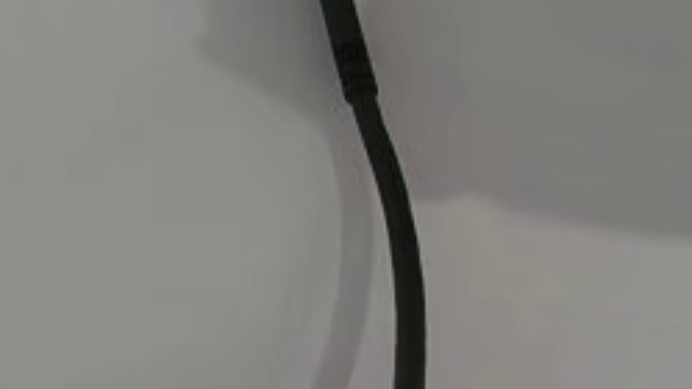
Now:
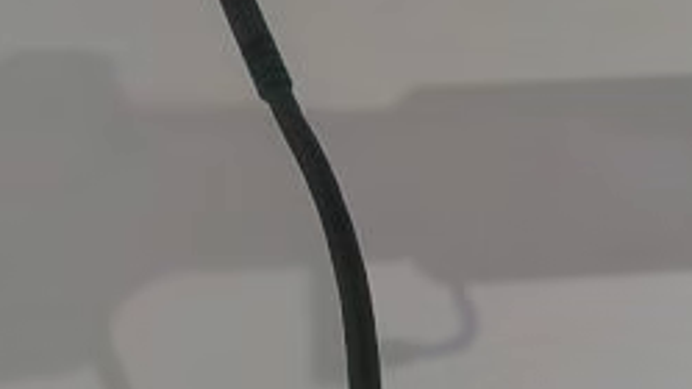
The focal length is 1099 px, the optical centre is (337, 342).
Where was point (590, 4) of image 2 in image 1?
out of view
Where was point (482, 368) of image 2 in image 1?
[576, 350]
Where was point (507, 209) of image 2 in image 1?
[651, 145]
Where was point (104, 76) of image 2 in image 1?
out of view
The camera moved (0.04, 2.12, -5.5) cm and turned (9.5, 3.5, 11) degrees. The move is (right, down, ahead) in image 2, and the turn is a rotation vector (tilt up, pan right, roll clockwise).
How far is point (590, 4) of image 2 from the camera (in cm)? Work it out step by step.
Same point in image 1: out of view, so can't triangulate
Estimated depth ≈ 32.1 cm
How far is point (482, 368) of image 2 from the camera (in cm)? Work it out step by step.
Same point in image 1: (576, 350)
Lens distortion: small
With the camera's turn undone = (576, 350) rotated by (-9.5, -3.5, -11) degrees = (524, 492)
Parallax in y = 492 − 368 = 124 px
Pixels from centre = 492 − 342 = 150 px
Depth = (focal length × move down − pixels from centre × move ahead) / parallax = (1099 × 2.12 − 150 × (-5.5)) / 124 = (2329.88 − (-825)) / 124 = 3154.88 / 124 = 25.4 cm
